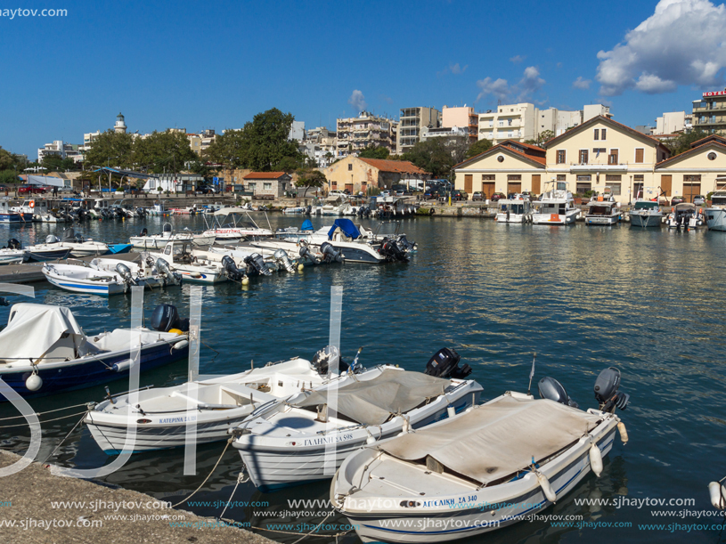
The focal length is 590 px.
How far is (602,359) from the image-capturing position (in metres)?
14.9

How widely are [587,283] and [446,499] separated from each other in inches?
842

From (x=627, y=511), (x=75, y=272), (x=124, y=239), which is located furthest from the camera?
(x=124, y=239)

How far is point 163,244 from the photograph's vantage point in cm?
3289

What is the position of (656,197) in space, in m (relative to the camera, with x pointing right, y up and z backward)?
(32.29, 8.25, -65.77)

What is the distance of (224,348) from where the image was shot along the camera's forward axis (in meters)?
15.3

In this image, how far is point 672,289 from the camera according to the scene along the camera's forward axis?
2449 centimetres

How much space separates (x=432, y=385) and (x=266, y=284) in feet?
52.7

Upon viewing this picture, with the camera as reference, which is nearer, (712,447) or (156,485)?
(156,485)

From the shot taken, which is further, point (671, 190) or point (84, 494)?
point (671, 190)

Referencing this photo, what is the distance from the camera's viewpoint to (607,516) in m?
8.18

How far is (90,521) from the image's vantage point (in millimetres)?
6171

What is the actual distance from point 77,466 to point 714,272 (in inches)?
1168

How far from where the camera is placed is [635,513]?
830 centimetres

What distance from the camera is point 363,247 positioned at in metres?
30.9

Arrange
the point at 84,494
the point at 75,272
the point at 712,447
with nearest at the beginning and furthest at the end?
the point at 84,494, the point at 712,447, the point at 75,272

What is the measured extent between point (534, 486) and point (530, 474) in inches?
5.6

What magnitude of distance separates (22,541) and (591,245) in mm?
40411

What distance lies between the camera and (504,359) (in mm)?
14874

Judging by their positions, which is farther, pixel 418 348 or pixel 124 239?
pixel 124 239

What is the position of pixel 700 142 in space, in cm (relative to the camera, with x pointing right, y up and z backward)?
(3727, 1427, -6605)

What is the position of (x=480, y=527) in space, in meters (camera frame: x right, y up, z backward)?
(1.38, -3.02, -6.97)

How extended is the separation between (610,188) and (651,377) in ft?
200
